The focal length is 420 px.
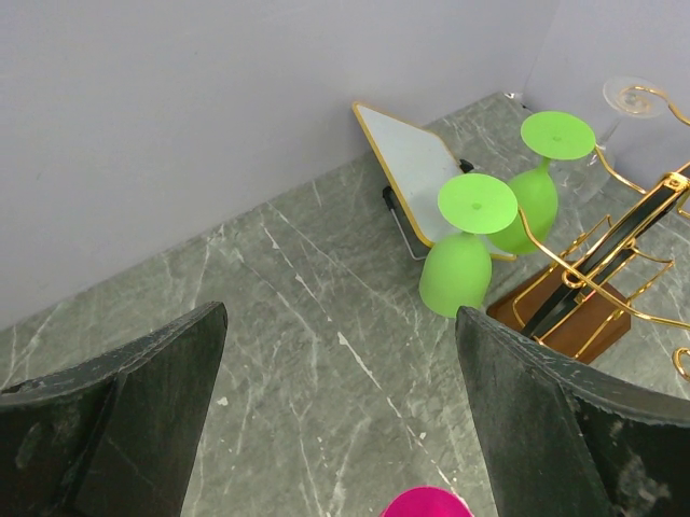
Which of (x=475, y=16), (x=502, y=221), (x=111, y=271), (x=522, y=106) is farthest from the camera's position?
(x=522, y=106)

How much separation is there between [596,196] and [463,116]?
29.7 centimetres

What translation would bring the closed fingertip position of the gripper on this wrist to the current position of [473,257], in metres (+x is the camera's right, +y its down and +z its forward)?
(0.136, -0.022, 0.297)

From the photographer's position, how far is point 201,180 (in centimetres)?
62.2

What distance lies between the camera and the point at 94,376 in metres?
0.082

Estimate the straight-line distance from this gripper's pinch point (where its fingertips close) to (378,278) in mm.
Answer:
504

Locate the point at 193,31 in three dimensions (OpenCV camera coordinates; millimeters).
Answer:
(-168, -256, 466)

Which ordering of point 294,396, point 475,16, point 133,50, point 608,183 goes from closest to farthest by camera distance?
point 133,50
point 294,396
point 475,16
point 608,183

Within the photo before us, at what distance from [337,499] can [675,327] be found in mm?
532

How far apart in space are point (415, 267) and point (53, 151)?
1.632 feet

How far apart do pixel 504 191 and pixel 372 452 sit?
34.3 centimetres

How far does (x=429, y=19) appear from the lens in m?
0.643

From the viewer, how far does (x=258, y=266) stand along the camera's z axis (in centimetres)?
66.1

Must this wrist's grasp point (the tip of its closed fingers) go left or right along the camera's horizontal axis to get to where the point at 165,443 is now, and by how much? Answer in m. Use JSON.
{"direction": "left", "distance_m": 0.044}

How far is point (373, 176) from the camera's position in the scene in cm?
76.7

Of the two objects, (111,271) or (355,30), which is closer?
(355,30)

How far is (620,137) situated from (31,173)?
3.057 feet

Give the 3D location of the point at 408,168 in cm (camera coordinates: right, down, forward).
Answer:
(9.4, -13.7, 62.1)

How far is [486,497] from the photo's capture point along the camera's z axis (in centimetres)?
48.8

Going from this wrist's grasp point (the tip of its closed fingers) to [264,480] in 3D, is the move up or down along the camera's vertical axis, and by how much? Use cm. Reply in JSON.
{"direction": "down", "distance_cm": 24.2}

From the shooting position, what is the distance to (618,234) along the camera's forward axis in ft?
1.175

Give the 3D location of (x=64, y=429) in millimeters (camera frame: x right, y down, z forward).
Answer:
(-44, 26, 65)

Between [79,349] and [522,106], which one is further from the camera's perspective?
[522,106]

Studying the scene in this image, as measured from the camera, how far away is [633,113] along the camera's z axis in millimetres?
469

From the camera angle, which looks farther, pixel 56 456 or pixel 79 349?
pixel 79 349

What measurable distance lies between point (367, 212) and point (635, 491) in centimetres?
66.9

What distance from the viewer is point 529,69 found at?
0.874m
